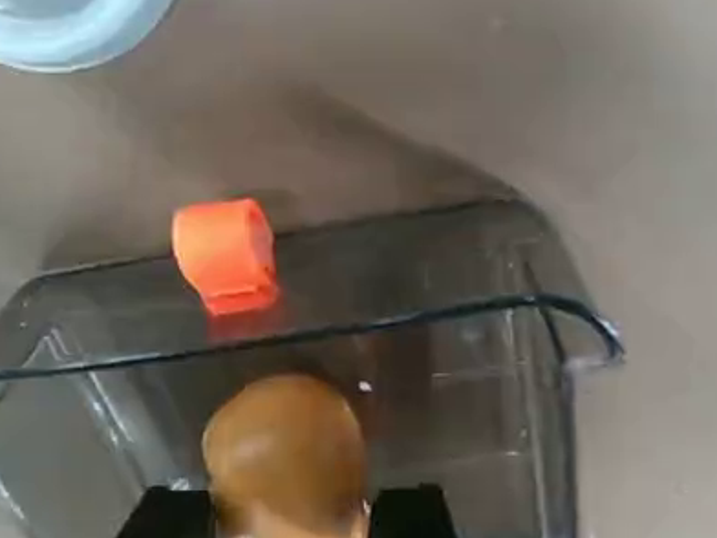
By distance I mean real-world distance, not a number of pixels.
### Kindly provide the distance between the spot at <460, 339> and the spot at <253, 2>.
Just about 89 millimetres.

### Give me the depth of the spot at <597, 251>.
Roughly 158 millimetres.

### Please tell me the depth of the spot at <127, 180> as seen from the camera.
Close to 153 millimetres.

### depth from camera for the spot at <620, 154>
146 millimetres or so.

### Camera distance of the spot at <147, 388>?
185 millimetres or so.

